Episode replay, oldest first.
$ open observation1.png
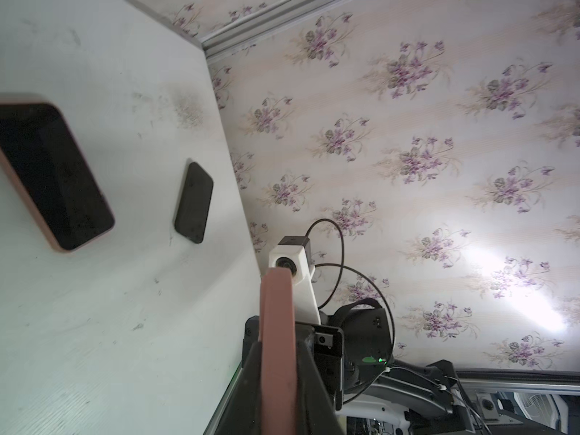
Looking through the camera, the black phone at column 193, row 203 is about 482 millimeters away.
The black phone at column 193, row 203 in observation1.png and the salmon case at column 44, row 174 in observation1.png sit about 242 millimeters from each other.
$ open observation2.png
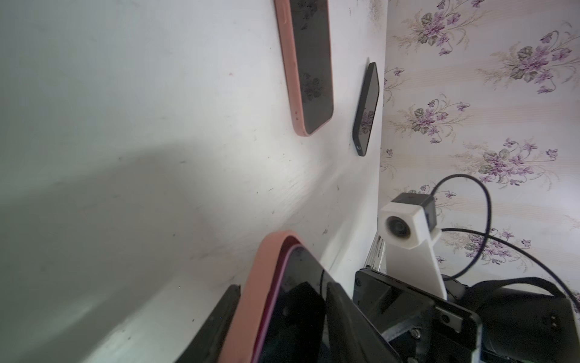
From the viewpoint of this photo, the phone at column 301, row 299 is 85 millimeters away.
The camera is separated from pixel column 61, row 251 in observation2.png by 67 millimeters.
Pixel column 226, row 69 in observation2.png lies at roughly 114 millimeters from the camera.
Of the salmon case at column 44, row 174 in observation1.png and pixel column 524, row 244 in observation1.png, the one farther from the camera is pixel column 524, row 244 in observation1.png.
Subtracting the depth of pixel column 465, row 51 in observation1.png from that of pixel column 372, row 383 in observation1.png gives -210 millimeters.
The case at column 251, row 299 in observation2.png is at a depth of 70 millimeters.
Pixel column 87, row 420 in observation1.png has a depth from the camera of 263 millimeters.
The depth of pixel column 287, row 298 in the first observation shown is 84 millimeters.
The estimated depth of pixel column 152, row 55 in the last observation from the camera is 83 millimeters.
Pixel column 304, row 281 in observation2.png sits 88 millimeters from the camera.
